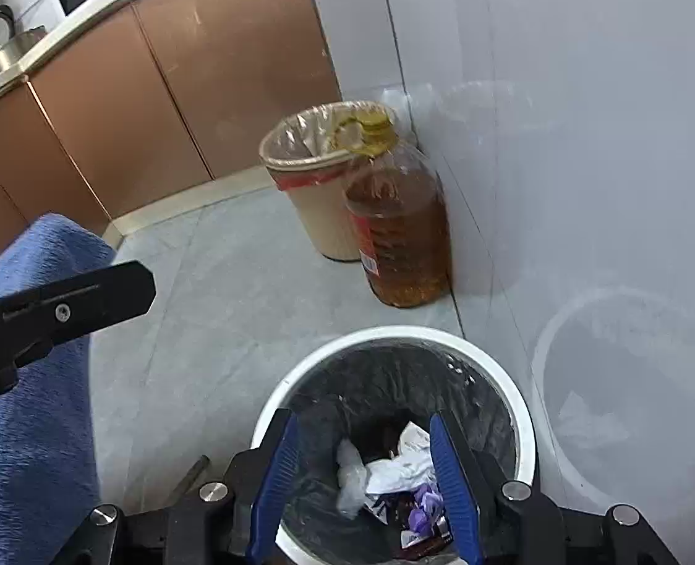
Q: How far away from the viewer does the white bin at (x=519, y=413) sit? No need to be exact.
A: 28 cm
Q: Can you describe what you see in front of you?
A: You are looking down at a round bin with a white rim and a dark liner, holding some crumpled white and purple rubbish. Behind it on a grey tiled floor are a large clear bottle of amber liquid with a yellow cap and a smaller lined bin. Brown cabinets stand at the back, a glossy pale wall is on the right, and blue fabric is on the left.
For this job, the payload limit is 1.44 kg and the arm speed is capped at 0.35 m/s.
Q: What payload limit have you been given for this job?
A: 1.44 kg
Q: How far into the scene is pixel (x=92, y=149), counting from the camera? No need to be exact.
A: 98 cm
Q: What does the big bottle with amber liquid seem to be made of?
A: It seems to be made of clear plastic.
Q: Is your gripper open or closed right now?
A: Your gripper is open.
